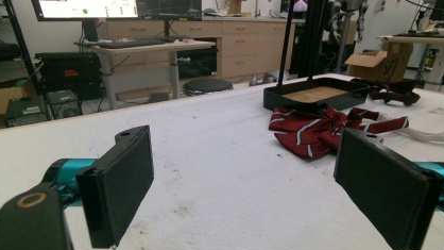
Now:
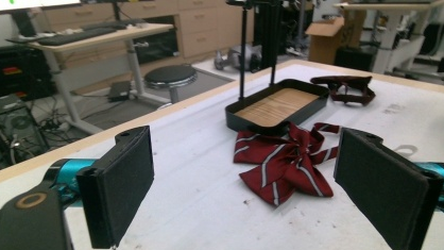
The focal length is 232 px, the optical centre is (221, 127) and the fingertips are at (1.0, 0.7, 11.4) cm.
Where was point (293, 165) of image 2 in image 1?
[329, 133]
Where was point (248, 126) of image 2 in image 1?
[284, 105]
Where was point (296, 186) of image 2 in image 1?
[332, 147]
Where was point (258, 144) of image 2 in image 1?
[294, 119]
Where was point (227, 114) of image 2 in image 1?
[265, 93]
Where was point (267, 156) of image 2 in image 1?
[302, 127]
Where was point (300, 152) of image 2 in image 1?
[336, 125]
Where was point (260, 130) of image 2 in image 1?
[297, 105]
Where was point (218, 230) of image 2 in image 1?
[251, 169]
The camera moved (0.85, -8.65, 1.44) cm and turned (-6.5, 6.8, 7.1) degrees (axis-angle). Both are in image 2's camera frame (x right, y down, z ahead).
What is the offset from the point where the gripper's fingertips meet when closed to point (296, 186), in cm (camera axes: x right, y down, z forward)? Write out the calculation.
Match in image 1: (332, 147)
Lens distortion: small
Without the rotation = (332, 147) rotated by (6.5, -6.8, -7.1) degrees = (300, 109)
Disparity in y = 109 - 186 = -77 px
Pixels from centre = 109 - 127 = -18 px
Depth = (focal length * move down - pixels from centre * move ahead) / disparity = (232 * (-8.65) - (-18) * 1.44) / (-77) = (-2006.8 - (-25.92)) / (-77) = -1980.88 / (-77) = 25.7 cm
Right of the camera = (x - centre x) * depth / focal length = (296 - 221) * 25.7 / 232 = 8.3 cm
Down from the camera = (y - centre y) * depth / focal length = (186 - 127) * 25.7 / 232 = 6.5 cm
From the fingertips = (right, down, depth) - fingertips = (8.3, 6.5, 25.7) - (1.0, 0.7, 11.4) = (7.3, 5.8, 14.3) cm
Is that point where the fingertips would close? no
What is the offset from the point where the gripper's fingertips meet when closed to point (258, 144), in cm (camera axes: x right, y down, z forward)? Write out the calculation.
Match in image 1: (294, 119)
Lens distortion: small
Without the rotation = (294, 119) rotated by (6.5, -6.8, -7.1) degrees = (262, 86)
Disparity in y = 86 - 144 = -58 px
Pixels from centre = 86 - 127 = -41 px
Depth = (focal length * move down - pixels from centre * move ahead) / disparity = (232 * (-8.65) - (-41) * 1.44) / (-58) = (-2006.8 - (-59.04)) / (-58) = -1947.76 / (-58) = 33.6 cm
Right of the camera = (x - centre x) * depth / focal length = (258 - 221) * 33.6 / 232 = 5.4 cm
Down from the camera = (y - centre y) * depth / focal length = (144 - 127) * 33.6 / 232 = 2.5 cm
From the fingertips = (right, down, depth) - fingertips = (5.4, 2.5, 33.6) - (1.0, 0.7, 11.4) = (4.4, 1.8, 22.2) cm
Is that point where the fingertips would close? no
